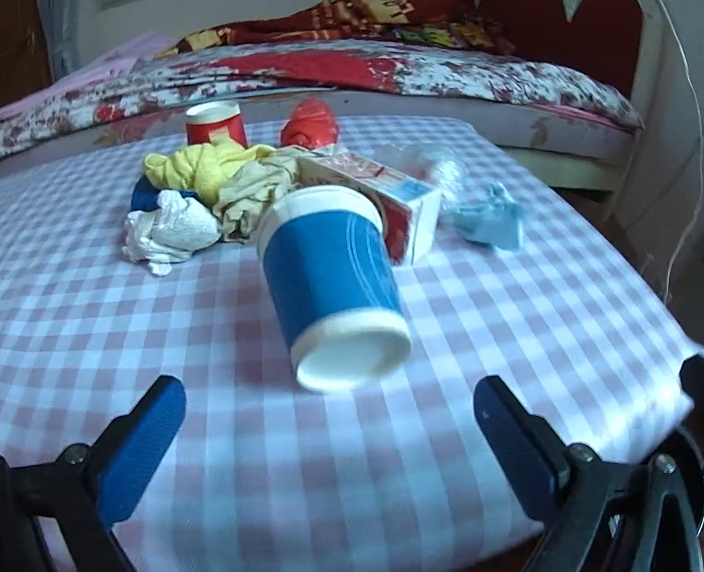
- How far does the checked table located at (52, 347) lie from the point of view of this shot? Report lengths in metres. Digits only.
= 0.164
- Which is farther from the spot the photo was taken from, the blue paper cup located at (335, 279) or the red cup located at (216, 123)?
= red cup
- Camera distance of the red wrapper located at (310, 129)? Report lengths in metres. Digits only.
= 0.301
- How far does the red-and-white carton located at (389, 202) lie from the point of view of this shot? Report lengths in metres. Digits only.
= 0.209
- From the camera's point of view, which is nearer: pixel (300, 571) or pixel (220, 240)?
= pixel (300, 571)
